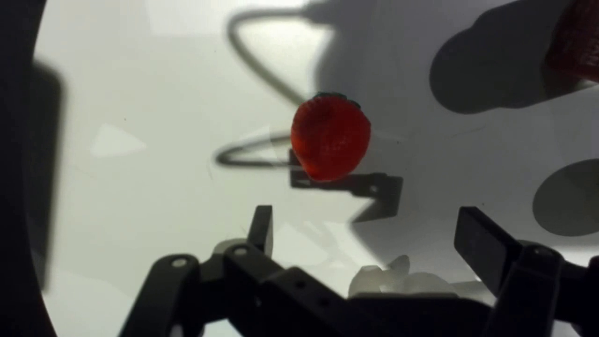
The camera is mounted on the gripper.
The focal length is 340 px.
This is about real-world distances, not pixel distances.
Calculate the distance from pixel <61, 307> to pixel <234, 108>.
roughly 27.4 cm
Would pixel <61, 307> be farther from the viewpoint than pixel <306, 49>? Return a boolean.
true
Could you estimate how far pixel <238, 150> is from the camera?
roughly 22.8 cm
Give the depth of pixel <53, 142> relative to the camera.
roughly 24.6 cm
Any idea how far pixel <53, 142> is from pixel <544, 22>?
roughly 31.4 cm
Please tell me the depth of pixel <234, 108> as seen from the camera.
roughly 21.7 cm
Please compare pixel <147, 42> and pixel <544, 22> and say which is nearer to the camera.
pixel <544, 22>
